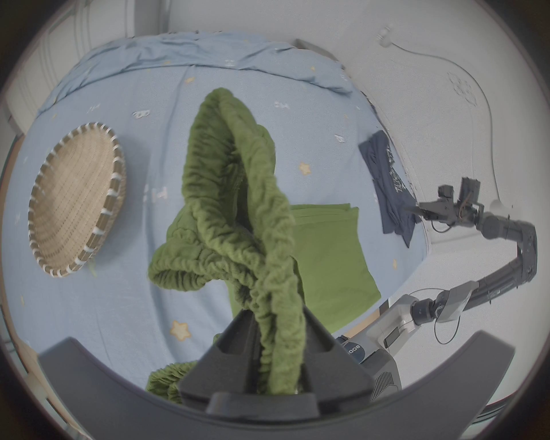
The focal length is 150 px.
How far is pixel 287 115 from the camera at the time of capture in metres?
0.40

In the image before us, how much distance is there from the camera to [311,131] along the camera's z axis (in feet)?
1.35

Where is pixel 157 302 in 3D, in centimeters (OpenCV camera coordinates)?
(-19.2, 13.6, 18.5)

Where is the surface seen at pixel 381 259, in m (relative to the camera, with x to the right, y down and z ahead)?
(0.330, 0.121, 0.391)

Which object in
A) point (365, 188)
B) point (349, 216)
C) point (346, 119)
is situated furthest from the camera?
point (346, 119)

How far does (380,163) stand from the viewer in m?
0.49

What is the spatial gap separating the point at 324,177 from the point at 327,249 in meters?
0.19

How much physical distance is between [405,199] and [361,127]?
379 mm

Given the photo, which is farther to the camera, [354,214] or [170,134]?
[354,214]

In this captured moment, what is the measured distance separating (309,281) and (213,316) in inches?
7.47

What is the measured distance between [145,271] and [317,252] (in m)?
0.32

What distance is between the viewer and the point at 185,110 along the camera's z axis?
0.28 m

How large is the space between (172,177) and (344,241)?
1.308 ft

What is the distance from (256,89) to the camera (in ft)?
1.26

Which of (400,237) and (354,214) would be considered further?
(400,237)

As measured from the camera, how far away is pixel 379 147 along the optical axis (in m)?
0.50

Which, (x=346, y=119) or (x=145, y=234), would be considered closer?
(x=145, y=234)

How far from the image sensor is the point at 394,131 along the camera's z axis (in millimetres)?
671

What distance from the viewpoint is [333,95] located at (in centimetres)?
56.0

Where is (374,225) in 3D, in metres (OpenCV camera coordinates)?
(0.310, 0.018, 0.411)

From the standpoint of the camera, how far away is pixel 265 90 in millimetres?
397

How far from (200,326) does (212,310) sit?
0.122 feet

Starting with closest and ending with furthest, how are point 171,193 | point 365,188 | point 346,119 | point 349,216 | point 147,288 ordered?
point 147,288
point 171,193
point 349,216
point 365,188
point 346,119
